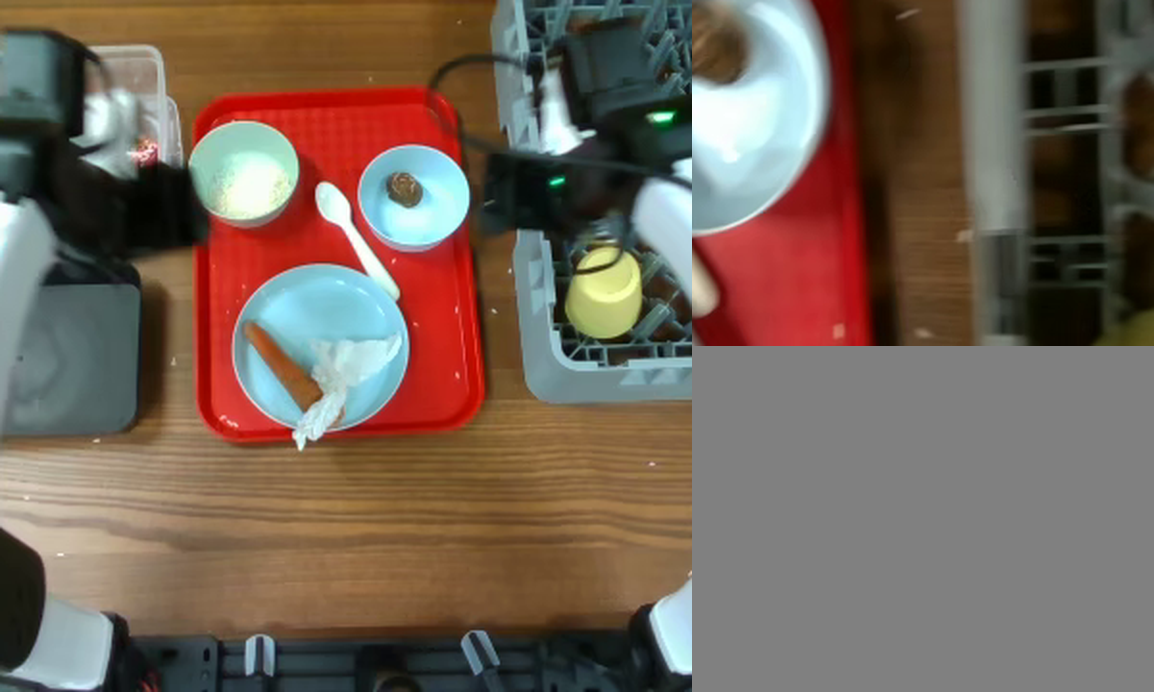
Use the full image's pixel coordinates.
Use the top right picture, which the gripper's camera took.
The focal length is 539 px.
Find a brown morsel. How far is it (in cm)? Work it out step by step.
Pixel: (701, 39)
Opposite edges: (702, 2), (702, 78)
Size in pixels = 78 - 2 = 76 px
Physical size: about 3.2 cm
Distance = focal length * physical size / size in pixels = 539 * 3.2 / 76 = 22.7 cm
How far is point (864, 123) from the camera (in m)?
0.249
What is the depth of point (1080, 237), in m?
0.221
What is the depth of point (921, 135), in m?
0.244
